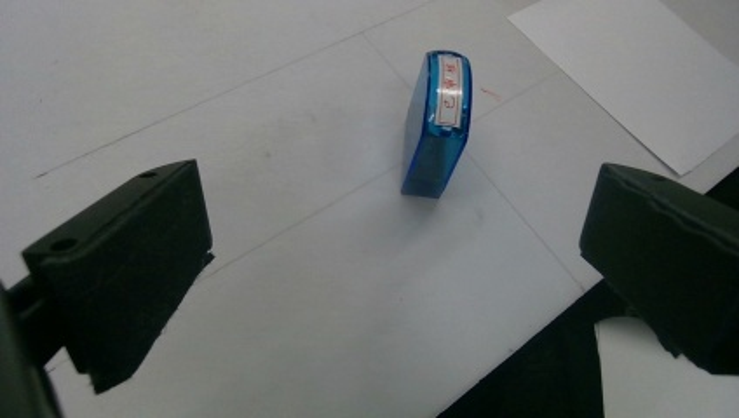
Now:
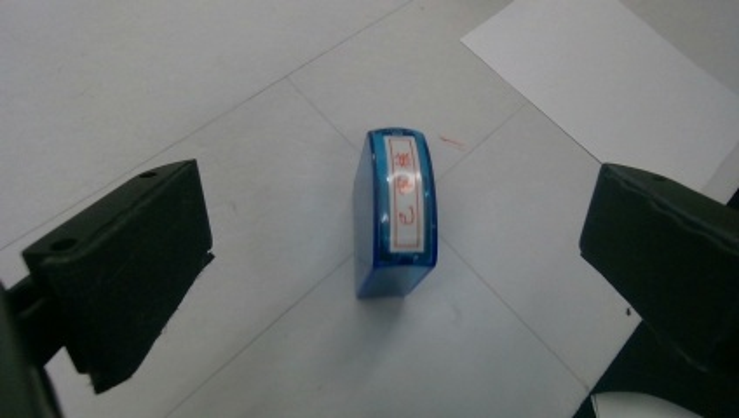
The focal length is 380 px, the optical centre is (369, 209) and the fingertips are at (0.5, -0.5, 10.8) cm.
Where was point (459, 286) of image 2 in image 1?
[484, 198]
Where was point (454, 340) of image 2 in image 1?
[474, 236]
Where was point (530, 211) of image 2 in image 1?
[552, 153]
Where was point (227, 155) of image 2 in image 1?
[311, 83]
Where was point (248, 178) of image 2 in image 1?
[325, 100]
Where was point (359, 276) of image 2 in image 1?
[404, 172]
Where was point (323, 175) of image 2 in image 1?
[384, 104]
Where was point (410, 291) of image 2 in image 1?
[443, 189]
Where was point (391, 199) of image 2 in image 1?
[439, 91]
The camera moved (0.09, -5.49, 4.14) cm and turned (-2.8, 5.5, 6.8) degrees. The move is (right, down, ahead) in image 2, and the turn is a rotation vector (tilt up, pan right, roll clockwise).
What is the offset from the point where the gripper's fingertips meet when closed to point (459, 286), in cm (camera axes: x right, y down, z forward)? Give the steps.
In image 1: (484, 198)
Lens distortion: small
Corrected for the turn = (484, 198) rotated by (2.8, -5.5, -6.8) degrees = (442, 169)
Disparity in y = 169 - 286 = -117 px
Pixels from centre = 169 - 209 = -40 px
Depth = (focal length * move down - pixels from centre * move ahead) / disparity = (380 * (-5.49) - (-40) * 4.14) / (-117) = (-2086.2 - (-165.6)) / (-117) = -1920.6 / (-117) = 16.4 cm
Right of the camera = (x - centre x) * depth / focal length = (459 - 369) * 16.4 / 380 = 3.9 cm
Down from the camera = (y - centre y) * depth / focal length = (286 - 209) * 16.4 / 380 = 3.3 cm
From the fingertips = (right, down, depth) - fingertips = (3.9, 3.3, 16.4) - (0.5, -0.5, 10.8) = (3.4, 3.8, 5.6) cm
Is that point where the fingertips would close? no
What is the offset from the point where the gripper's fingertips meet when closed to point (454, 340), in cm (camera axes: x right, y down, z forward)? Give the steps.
In image 1: (474, 236)
Lens distortion: small
Corrected for the turn = (474, 236) rotated by (2.8, -5.5, -6.8) degrees = (437, 207)
Disparity in y = 207 - 340 = -133 px
Pixels from centre = 207 - 209 = -2 px
Depth = (focal length * move down - pixels from centre * move ahead) / disparity = (380 * (-5.49) - (-2) * 4.14) / (-133) = (-2086.2 - (-8.28)) / (-133) = -2077.92 / (-133) = 15.6 cm
Right of the camera = (x - centre x) * depth / focal length = (454 - 369) * 15.6 / 380 = 3.5 cm
Down from the camera = (y - centre y) * depth / focal length = (340 - 209) * 15.6 / 380 = 5.4 cm
From the fingertips = (right, down, depth) - fingertips = (3.5, 5.4, 15.6) - (0.5, -0.5, 10.8) = (3.0, 5.9, 4.8) cm
Is that point where the fingertips would close? no
